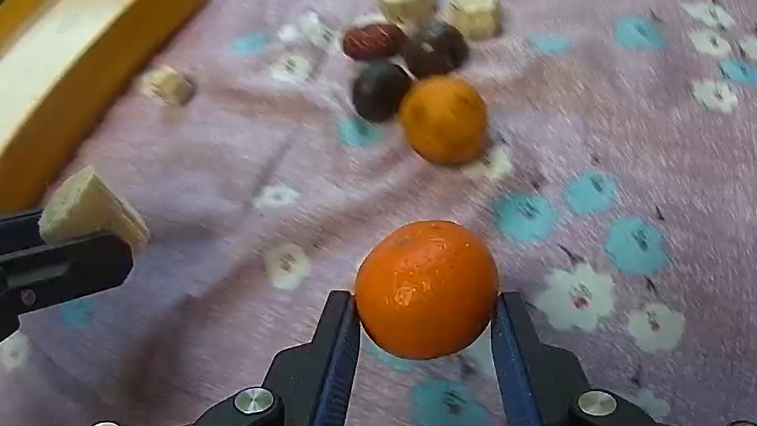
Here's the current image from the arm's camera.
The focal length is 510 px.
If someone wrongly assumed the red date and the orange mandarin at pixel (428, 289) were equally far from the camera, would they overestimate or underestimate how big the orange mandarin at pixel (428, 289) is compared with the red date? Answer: overestimate
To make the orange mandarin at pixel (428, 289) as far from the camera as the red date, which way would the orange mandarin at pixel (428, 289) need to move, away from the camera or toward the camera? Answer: away from the camera
